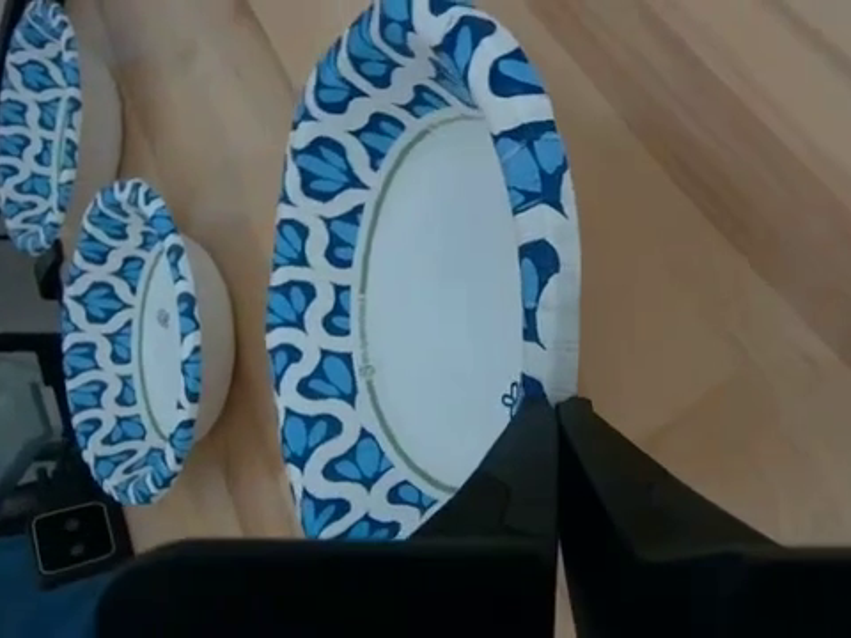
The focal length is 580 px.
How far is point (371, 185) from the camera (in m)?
0.215
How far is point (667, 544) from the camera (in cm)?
5.7
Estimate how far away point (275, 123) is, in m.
0.300
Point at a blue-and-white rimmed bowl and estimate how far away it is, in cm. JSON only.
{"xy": [148, 316], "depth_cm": 38.5}
